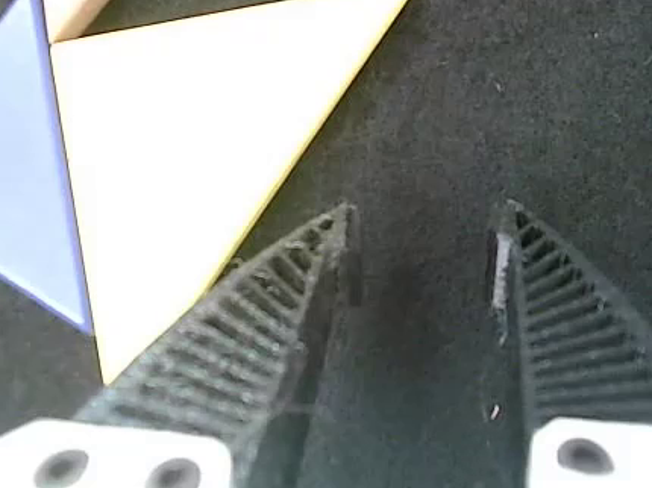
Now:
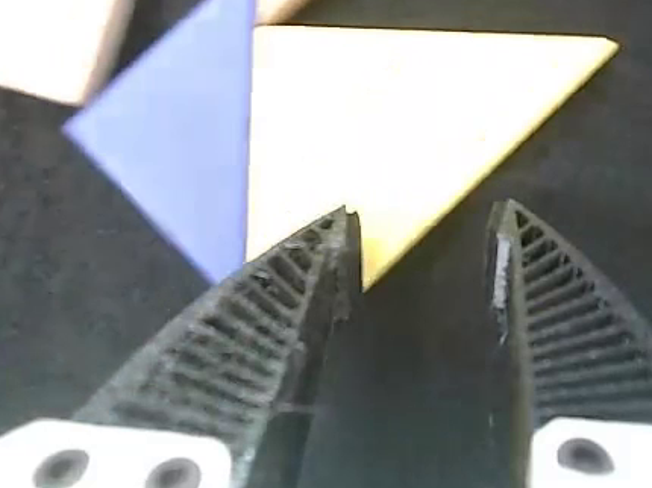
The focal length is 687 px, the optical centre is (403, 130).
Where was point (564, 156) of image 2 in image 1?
[397, 104]
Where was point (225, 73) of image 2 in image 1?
[22, 98]
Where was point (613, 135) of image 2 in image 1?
[441, 72]
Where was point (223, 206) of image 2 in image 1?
[49, 231]
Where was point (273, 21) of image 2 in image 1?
[64, 35]
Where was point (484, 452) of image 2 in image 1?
[377, 410]
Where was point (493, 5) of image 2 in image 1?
out of view
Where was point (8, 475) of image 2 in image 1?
on the gripper
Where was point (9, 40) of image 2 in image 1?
out of view
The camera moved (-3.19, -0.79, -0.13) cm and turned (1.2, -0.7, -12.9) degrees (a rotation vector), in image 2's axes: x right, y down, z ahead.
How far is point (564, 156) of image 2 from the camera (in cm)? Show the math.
Match in image 1: (397, 104)
Lens distortion: small
Corrected for the turn = (397, 104) rotated by (-1.2, 0.7, 12.9) degrees = (410, 119)
Parallax in x = 410 - 564 = -154 px
Pixels from centre = 410 - 403 = 7 px
Depth = (focal length · move right - pixels from centre · move ahead) / parallax = (687 · (-3.19) - 7 · (-0.13)) / (-154) = (-2191.53 - (-0.91)) / (-154) = -2190.62 / (-154) = 14.2 cm
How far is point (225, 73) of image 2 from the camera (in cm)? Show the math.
Match in image 1: (22, 98)
Lens distortion: small
Corrected for the turn = (22, 98) rotated by (-1.2, 0.7, 12.9) degrees = (49, 30)
Parallax in x = 49 - 225 = -176 px
Pixels from centre = 49 - 403 = -354 px
Depth = (focal length · move right - pixels from centre · move ahead) / parallax = (687 · (-3.19) - (-354) · (-0.13)) / (-176) = (-2191.53 - 46.02) / (-176) = -2237.55 / (-176) = 12.7 cm
